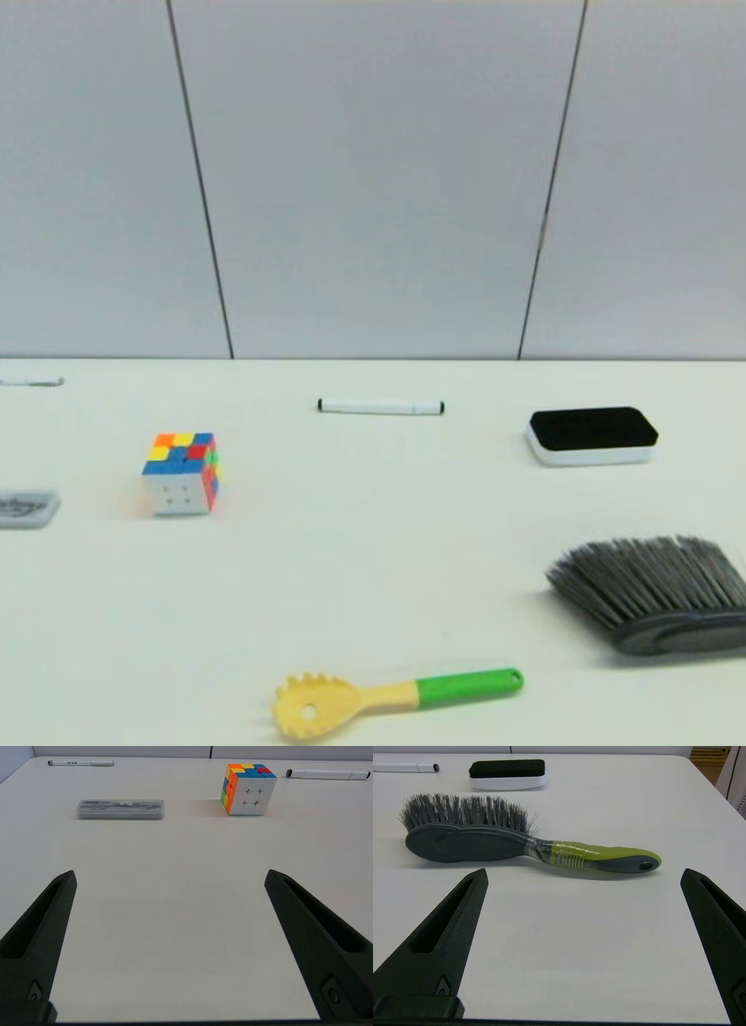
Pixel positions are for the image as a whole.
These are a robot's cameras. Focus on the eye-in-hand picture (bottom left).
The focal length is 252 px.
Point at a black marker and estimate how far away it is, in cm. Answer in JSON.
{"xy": [327, 774], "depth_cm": 48.6}
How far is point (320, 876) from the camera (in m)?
0.271
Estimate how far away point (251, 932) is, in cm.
21.5
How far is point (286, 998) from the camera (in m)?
0.173
